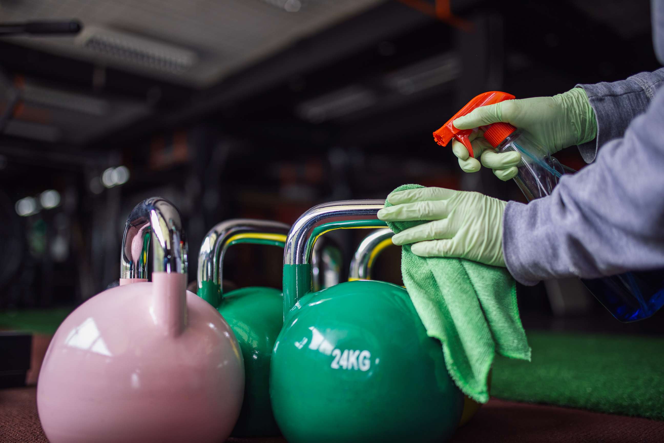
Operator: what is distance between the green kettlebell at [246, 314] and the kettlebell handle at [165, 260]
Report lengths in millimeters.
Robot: approximately 166 millimeters
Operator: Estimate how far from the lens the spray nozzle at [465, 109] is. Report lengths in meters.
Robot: approximately 0.784 meters
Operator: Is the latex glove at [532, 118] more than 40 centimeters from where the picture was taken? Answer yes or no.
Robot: yes
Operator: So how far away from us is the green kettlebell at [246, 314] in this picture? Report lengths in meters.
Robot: approximately 0.779 meters
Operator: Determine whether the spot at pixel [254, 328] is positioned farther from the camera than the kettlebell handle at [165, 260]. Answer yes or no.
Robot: yes
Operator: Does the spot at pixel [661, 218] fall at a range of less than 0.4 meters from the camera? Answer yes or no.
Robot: no
